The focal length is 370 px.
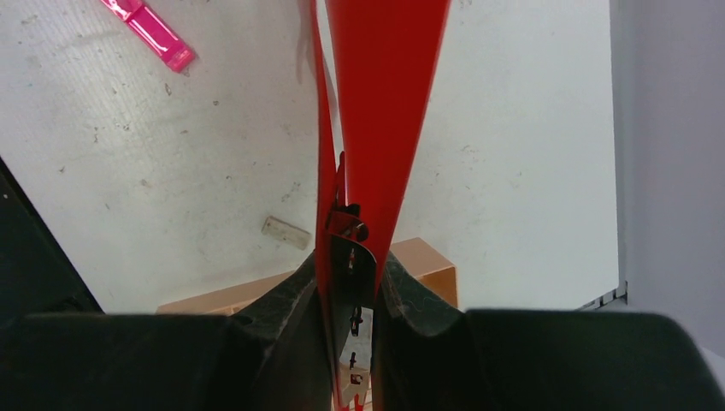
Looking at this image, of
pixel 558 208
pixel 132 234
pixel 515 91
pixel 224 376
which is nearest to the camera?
pixel 224 376

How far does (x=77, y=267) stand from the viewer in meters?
0.376

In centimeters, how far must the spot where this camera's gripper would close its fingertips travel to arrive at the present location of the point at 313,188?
28.6

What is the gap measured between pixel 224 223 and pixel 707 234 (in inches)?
24.96

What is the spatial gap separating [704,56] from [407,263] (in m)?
0.429

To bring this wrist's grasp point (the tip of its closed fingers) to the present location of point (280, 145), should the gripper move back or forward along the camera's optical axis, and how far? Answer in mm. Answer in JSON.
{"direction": "forward", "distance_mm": 255}

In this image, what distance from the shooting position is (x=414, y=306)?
0.267ft

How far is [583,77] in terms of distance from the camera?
1.631 ft

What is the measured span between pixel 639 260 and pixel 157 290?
72.8 centimetres

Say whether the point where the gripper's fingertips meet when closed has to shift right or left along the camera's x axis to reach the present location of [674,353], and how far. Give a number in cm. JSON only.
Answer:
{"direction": "right", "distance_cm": 3.0}

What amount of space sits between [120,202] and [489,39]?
448 millimetres

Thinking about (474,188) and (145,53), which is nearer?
(145,53)

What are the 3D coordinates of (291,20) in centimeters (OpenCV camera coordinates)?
(-6.9, -18.5, 37.3)

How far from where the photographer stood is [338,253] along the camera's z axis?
4.57 inches

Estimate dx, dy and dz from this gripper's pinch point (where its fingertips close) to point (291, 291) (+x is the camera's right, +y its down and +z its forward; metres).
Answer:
(-0.014, 0.003, -0.058)

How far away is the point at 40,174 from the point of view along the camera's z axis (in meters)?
0.345

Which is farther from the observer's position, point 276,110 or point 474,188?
point 474,188

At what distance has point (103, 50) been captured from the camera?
0.333 m

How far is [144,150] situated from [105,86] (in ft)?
0.215

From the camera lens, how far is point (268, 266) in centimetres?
43.9

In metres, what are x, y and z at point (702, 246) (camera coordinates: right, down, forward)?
(0.482, 0.058, 0.515)

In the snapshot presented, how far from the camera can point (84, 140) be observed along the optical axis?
1.142 feet

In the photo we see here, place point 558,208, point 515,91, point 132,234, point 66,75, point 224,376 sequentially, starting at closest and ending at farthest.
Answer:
point 224,376 < point 66,75 < point 132,234 < point 515,91 < point 558,208

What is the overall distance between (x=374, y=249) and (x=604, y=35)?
1.792 feet

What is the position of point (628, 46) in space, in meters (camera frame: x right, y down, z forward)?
(0.371, -0.218, 0.506)

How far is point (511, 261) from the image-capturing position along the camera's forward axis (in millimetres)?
549

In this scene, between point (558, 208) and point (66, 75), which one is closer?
point (66, 75)
